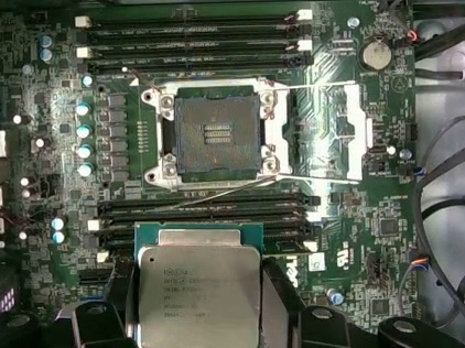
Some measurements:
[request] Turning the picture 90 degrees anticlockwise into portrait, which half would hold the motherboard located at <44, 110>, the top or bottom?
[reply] bottom
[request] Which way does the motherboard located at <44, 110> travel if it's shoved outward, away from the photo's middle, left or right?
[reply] left
